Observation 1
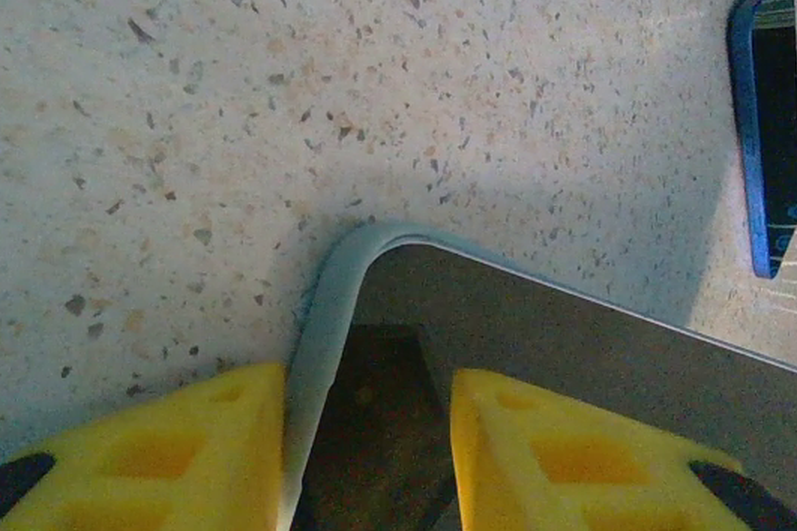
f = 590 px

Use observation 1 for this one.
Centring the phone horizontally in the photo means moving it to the left.
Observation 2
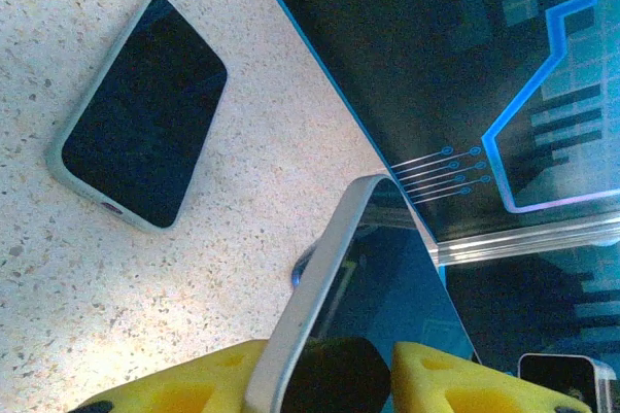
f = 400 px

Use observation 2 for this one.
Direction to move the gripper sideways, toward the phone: left.
